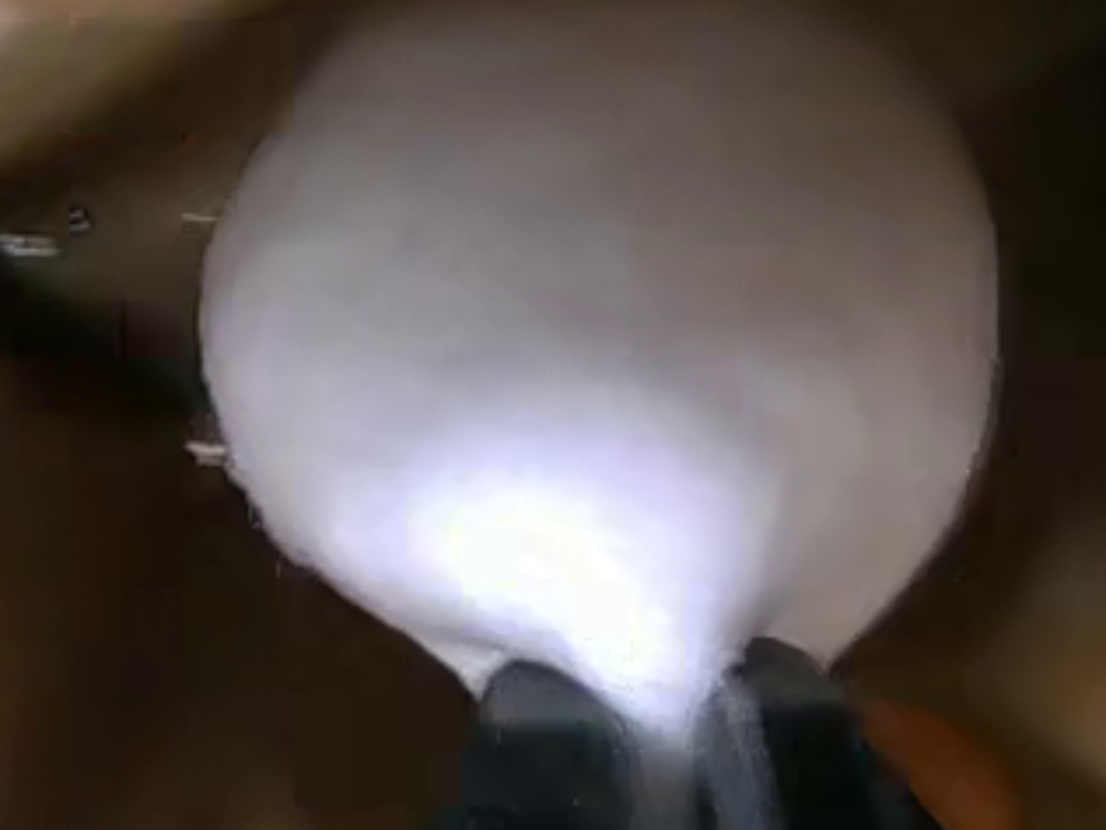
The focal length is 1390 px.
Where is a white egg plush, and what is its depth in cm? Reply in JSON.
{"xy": [600, 334], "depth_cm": 8.1}
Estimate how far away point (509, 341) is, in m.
0.08
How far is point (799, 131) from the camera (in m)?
0.09
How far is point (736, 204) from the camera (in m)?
0.09
